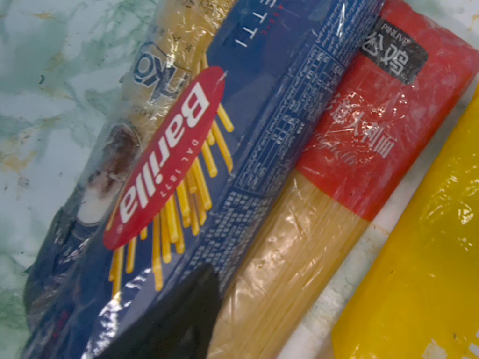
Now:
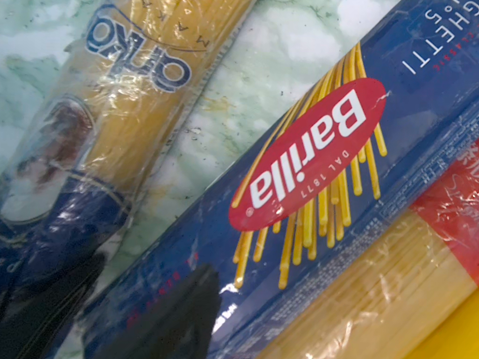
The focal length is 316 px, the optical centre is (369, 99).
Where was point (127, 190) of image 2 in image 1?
hidden
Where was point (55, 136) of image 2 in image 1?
[113, 153]
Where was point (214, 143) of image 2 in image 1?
hidden
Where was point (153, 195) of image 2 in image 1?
hidden
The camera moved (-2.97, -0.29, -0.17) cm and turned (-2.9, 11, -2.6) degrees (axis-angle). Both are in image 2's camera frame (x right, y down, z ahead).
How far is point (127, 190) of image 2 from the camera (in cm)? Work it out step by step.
Same point in image 1: hidden, so can't triangulate
Depth by eye ≈ 15.9 cm
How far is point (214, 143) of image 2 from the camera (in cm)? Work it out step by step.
Same point in image 1: hidden, so can't triangulate
Depth by eye ≈ 18.3 cm
